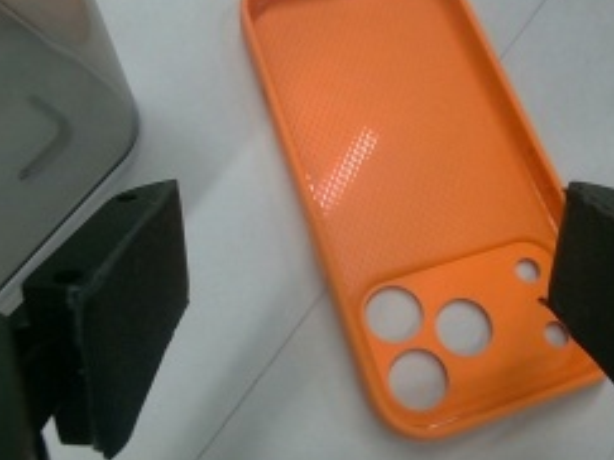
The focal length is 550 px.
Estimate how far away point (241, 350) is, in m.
0.153
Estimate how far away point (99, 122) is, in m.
0.150
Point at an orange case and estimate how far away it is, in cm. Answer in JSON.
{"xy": [428, 185], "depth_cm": 17.0}
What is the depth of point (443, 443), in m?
0.150
